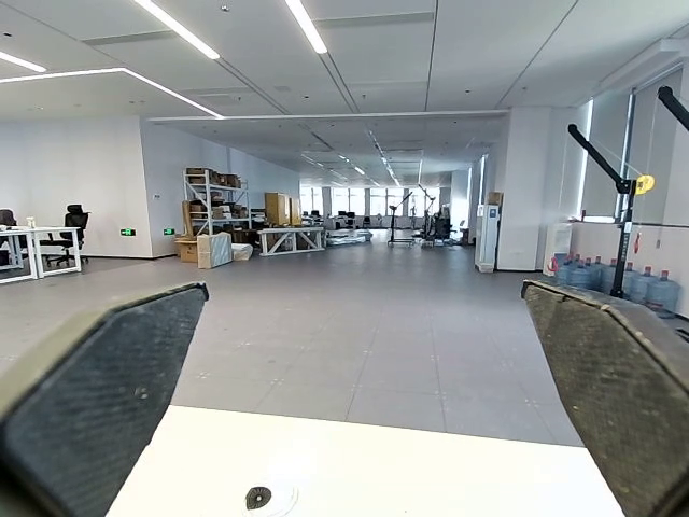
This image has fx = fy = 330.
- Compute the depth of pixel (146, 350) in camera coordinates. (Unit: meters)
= 0.071
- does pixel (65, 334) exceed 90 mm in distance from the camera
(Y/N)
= N
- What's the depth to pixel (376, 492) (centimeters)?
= 34.9
